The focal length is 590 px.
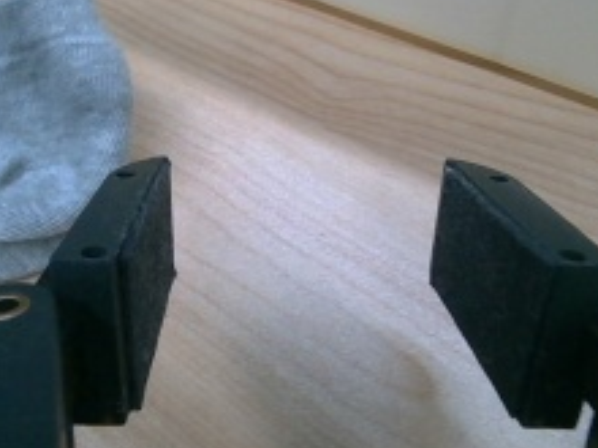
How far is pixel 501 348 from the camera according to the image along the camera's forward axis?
0.265 ft

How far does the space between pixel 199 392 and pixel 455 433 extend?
1.94 inches

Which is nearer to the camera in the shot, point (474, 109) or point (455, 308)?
point (455, 308)

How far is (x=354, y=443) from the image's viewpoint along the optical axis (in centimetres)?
11.4

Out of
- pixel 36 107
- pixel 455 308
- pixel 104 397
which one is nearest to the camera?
pixel 104 397

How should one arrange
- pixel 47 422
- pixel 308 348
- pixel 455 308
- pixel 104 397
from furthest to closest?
1. pixel 308 348
2. pixel 455 308
3. pixel 104 397
4. pixel 47 422

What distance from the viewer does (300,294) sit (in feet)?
0.428

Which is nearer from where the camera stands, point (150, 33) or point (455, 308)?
point (455, 308)

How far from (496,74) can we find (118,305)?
0.420ft

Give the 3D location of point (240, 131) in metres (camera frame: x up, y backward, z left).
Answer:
(0.025, -0.156, 0.016)

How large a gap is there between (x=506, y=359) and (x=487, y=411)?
0.042m

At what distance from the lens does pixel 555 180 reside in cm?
14.2

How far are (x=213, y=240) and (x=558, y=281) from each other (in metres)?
0.085

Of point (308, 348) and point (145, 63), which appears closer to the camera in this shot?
point (308, 348)

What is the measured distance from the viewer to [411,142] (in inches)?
5.94

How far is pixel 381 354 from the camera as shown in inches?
4.83

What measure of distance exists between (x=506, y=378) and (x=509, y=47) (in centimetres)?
9.9

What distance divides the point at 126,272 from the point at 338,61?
115mm

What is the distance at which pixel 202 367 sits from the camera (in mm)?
123

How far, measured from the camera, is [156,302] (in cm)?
8.7

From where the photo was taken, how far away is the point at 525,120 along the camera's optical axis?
152mm

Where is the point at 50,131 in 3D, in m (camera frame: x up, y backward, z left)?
(0.023, -0.143, 0.062)

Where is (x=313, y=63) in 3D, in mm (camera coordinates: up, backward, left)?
(46, -168, -4)
